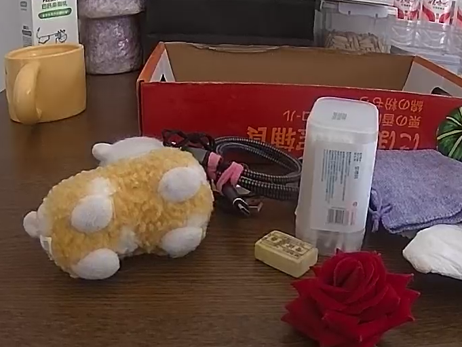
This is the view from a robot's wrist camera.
### What's the depth of the plush in this frame?
Maybe 10.2 inches.

### Let's figure out how wide the plush is.
Maybe 3.7 inches.

